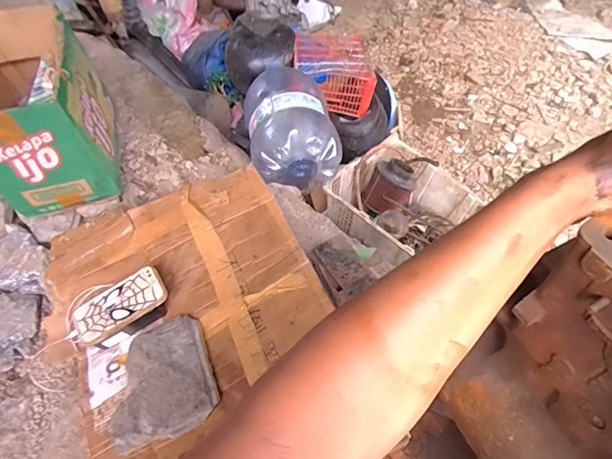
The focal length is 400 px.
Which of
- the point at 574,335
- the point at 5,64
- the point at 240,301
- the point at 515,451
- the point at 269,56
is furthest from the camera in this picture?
the point at 269,56

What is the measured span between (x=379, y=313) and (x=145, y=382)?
564 mm

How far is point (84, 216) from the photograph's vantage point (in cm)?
95.1

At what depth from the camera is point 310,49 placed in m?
1.42

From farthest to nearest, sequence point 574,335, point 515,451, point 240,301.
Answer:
point 240,301
point 515,451
point 574,335

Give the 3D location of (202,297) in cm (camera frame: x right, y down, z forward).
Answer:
(-19.2, 12.7, 76.6)

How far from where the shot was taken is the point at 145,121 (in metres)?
1.13

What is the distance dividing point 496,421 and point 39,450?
2.272 feet

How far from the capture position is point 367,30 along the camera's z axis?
2.32 meters

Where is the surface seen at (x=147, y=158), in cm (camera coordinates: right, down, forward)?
(-41.0, -18.4, 107.1)

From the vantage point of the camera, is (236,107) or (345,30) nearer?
(236,107)

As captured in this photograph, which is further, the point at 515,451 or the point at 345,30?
the point at 345,30

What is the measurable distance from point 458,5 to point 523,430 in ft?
8.36

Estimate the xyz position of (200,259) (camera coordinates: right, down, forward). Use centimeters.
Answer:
(-20.5, 5.8, 80.3)

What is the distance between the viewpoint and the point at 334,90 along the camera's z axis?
1.34 m

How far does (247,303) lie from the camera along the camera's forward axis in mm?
741

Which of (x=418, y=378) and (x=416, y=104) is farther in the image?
(x=416, y=104)

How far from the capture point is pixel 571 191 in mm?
260

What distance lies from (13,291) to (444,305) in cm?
90.5

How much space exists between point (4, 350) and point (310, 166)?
747 mm

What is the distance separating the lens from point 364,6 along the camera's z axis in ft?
7.92

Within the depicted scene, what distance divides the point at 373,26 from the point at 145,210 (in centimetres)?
200.3

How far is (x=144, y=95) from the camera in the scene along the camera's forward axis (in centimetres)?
120.8
